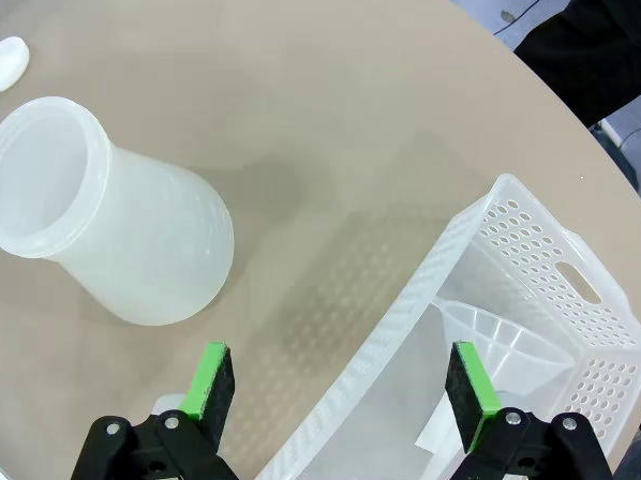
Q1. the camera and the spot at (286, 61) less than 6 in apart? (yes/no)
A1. No.

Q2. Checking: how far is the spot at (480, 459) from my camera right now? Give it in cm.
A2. Roughly 7.6 cm.

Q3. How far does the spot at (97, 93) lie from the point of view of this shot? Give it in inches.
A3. Roughly 10.2 in.

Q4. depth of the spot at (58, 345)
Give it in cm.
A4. Roughly 23.2 cm.

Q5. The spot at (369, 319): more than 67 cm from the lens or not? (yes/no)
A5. No.

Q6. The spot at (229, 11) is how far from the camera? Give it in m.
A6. Roughly 0.283 m.

